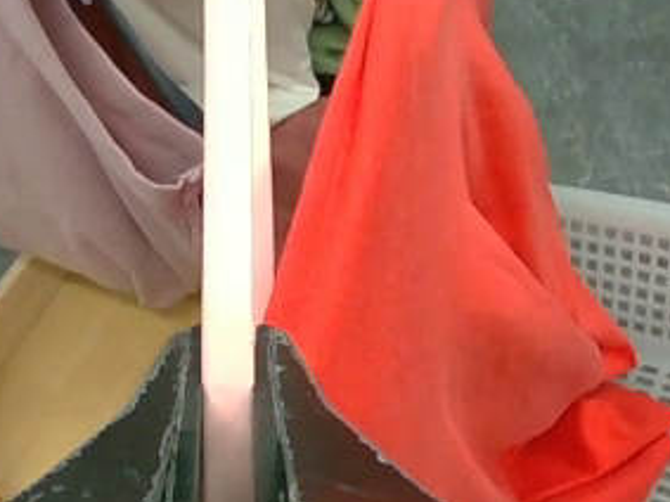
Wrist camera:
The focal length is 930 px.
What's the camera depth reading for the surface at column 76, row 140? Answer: 0.488 m.
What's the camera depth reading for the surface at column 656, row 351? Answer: 0.611 m.
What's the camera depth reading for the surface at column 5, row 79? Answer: 0.455 m.
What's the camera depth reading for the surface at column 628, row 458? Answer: 0.549 m.
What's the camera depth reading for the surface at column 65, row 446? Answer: 0.684 m.
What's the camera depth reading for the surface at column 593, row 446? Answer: 0.555 m.
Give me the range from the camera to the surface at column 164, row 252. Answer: 0.586 m.
